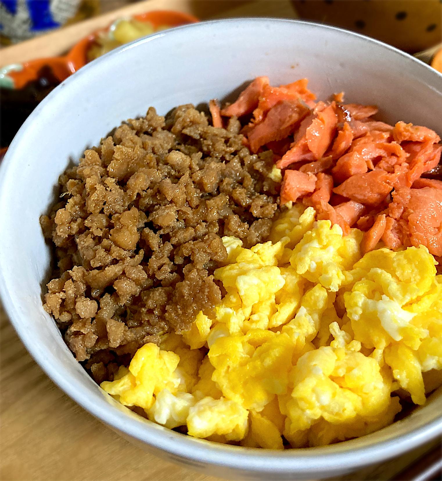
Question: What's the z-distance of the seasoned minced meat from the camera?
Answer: 7.7 inches

